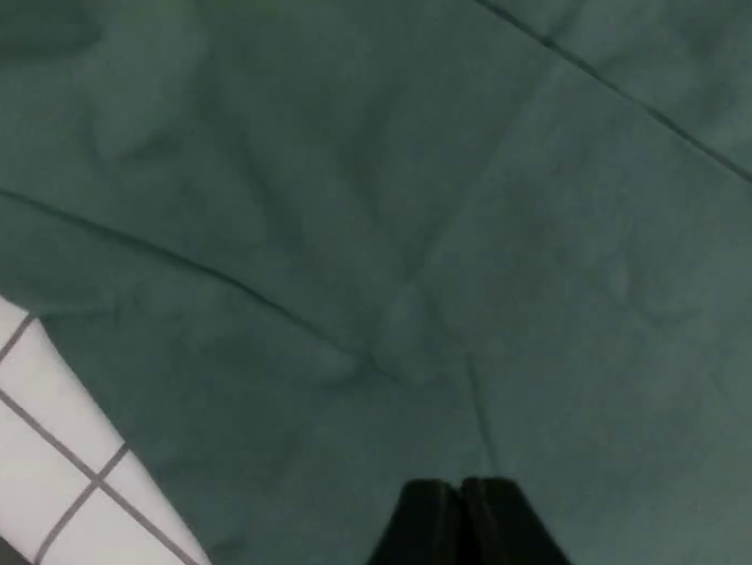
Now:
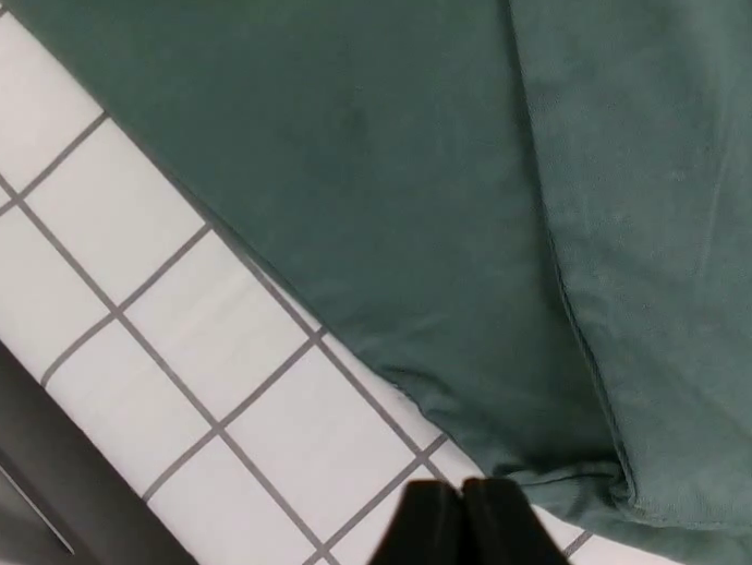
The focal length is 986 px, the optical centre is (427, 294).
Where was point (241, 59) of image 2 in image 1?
[69, 107]
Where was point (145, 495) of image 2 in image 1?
[36, 561]
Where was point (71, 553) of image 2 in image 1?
out of view
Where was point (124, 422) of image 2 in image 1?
[5, 489]
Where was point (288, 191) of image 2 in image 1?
[133, 232]
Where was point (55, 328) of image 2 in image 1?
out of view
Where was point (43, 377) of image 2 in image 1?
out of view
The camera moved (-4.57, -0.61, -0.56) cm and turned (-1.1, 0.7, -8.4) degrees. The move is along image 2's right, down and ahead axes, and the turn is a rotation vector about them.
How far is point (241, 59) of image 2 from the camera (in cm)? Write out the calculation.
Match in image 1: (69, 107)
Lens distortion: small
Without the rotation = (69, 107) rotated by (1.1, -0.7, 8.4) degrees = (87, 35)
Shift in x = 87 - 241 = -154 px
Pixels from centre = 87 - 427 = -340 px
Depth = (focal length * move right - pixels from centre * move ahead) / shift = (986 * (-4.57) - (-340) * (-0.56)) / (-154) = (-4506.02 - 190.4) / (-154) = -4696.42 / (-154) = 30.5 cm
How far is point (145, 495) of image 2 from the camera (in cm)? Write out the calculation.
Match in image 1: (36, 561)
Lens distortion: small
Without the rotation = (36, 561) rotated by (1.1, -0.7, 8.4) degrees = (-10, 481)
Shift in x = -10 - 145 = -155 px
Pixels from centre = -10 - 427 = -437 px
Depth = (focal length * move right - pixels from centre * move ahead) / shift = (986 * (-4.57) - (-437) * (-0.56)) / (-155) = (-4506.02 - 244.72) / (-155) = -4750.74 / (-155) = 30.6 cm
